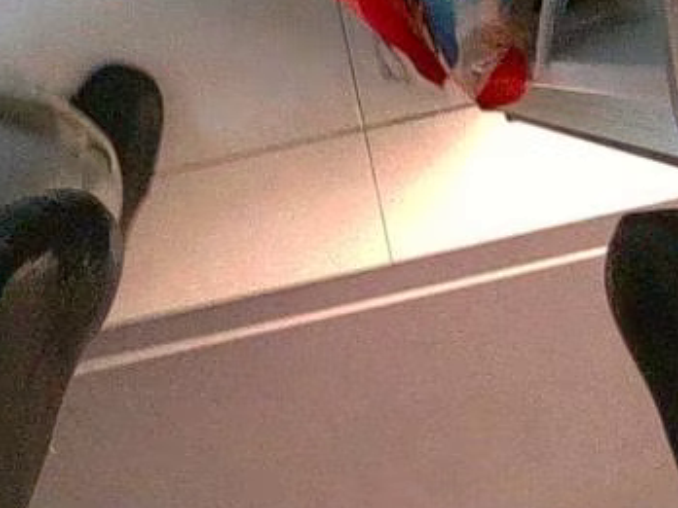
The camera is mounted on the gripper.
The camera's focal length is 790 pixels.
More than 160 millimetres between the camera and point (x=677, y=333)?
A) Yes
B) No
B
What's the range from the camera to point (x=139, y=47)?
A) 589 millimetres
B) 279 millimetres
A
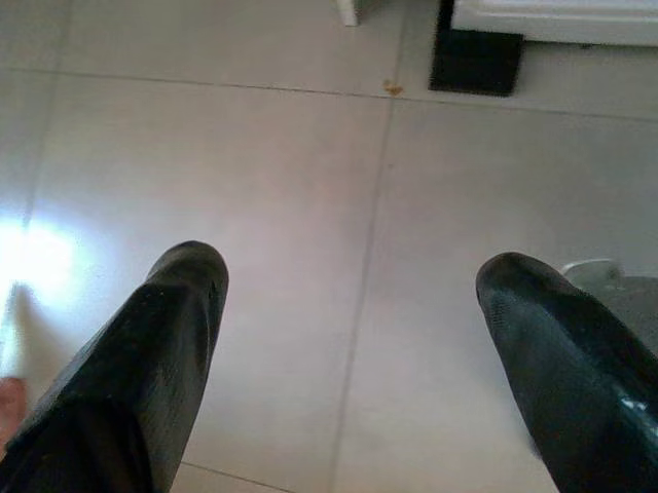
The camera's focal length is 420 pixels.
More than 30 millimetres between the camera and point (x=177, y=463)?
A) No
B) Yes
B
What's the range from the camera to point (x=280, y=371)?
A) 559 millimetres
B) 264 millimetres
A
